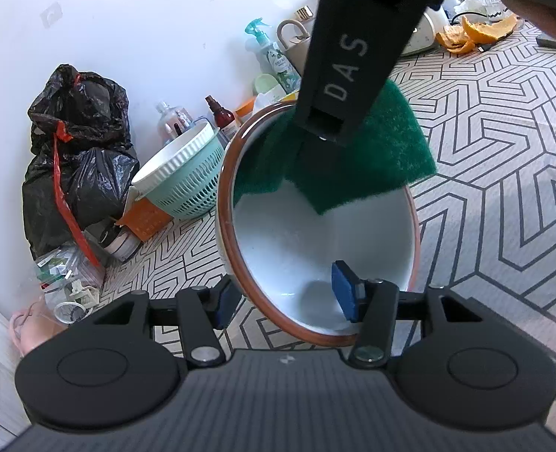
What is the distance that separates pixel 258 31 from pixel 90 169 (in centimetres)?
45.3

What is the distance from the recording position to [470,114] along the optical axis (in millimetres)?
199

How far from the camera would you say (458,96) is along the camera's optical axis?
0.23 meters

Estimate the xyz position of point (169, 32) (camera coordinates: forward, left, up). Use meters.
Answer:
(0.468, 0.245, 0.417)

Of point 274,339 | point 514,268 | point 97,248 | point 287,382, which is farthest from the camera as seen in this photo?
point 97,248

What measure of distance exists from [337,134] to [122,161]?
1.577 ft

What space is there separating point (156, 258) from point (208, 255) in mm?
139

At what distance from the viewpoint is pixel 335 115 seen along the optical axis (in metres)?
0.07

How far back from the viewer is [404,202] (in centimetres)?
13.4

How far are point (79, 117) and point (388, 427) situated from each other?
1.980 feet

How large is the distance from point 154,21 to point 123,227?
17.67 inches

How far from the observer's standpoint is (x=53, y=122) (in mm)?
358

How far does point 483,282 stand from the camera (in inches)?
4.32

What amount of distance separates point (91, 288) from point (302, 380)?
50.4cm

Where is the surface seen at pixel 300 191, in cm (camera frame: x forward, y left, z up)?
(13.9, -1.1, 1.7)

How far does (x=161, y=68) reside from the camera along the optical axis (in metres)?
0.49

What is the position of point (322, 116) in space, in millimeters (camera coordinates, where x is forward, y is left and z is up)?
(70, -12, 29)

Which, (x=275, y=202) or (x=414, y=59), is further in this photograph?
(x=414, y=59)

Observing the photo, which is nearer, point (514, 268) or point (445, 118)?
point (514, 268)

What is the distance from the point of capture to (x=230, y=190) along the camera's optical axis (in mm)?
93

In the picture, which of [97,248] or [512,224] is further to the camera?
[97,248]

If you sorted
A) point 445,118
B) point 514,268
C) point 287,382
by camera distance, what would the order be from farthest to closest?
1. point 445,118
2. point 514,268
3. point 287,382

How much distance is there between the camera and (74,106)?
1.304ft
